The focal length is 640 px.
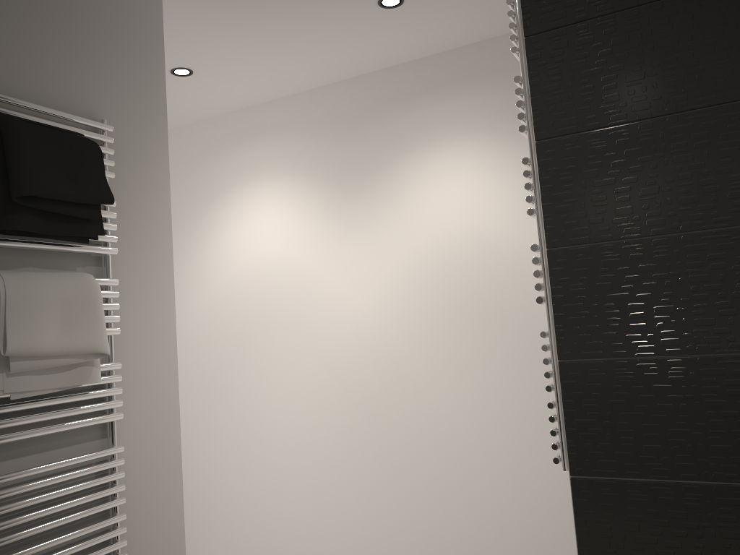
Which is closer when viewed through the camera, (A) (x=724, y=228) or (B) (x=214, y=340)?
(A) (x=724, y=228)

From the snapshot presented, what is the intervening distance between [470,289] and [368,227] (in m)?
0.62

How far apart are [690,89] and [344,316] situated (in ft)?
6.90

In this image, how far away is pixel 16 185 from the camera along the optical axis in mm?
1482

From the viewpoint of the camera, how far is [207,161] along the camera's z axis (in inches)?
148

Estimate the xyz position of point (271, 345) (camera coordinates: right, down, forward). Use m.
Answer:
(-0.53, 0.48, 3.47)

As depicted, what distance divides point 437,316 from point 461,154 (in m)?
0.77

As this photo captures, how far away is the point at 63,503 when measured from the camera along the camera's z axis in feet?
5.25

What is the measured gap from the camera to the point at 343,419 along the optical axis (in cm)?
323

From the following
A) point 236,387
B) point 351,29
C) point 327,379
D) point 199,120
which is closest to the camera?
point 351,29

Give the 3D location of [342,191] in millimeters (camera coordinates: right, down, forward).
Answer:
(-140, -334, 3312)

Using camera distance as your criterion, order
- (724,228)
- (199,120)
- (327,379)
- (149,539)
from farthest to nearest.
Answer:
1. (199,120)
2. (327,379)
3. (149,539)
4. (724,228)

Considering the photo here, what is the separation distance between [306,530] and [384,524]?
1.52 feet

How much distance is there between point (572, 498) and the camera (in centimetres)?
155

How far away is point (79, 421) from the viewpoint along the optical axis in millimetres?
1664

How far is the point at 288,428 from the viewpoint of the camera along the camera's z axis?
339cm

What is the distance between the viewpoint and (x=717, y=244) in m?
1.44

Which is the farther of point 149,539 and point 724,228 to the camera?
point 149,539

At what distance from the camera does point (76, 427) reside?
5.43 ft

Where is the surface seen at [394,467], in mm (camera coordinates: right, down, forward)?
(117, 1019, 3086)

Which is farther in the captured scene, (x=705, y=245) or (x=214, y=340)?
(x=214, y=340)

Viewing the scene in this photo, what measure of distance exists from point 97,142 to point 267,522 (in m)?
2.35

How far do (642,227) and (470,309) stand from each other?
1479 mm
